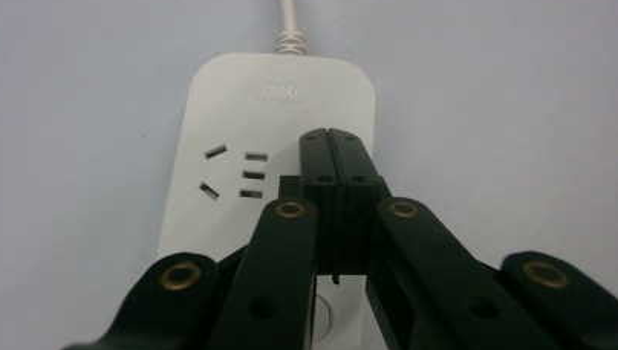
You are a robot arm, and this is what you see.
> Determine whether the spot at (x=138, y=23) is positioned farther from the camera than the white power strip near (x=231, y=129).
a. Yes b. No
a
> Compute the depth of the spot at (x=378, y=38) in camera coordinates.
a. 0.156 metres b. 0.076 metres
a
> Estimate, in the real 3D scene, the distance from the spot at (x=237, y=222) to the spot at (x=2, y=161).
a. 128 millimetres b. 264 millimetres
a
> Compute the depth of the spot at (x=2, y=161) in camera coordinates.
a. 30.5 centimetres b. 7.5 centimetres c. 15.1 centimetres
c
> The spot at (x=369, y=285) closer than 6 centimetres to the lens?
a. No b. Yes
a
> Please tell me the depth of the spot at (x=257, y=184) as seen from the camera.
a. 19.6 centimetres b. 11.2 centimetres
b
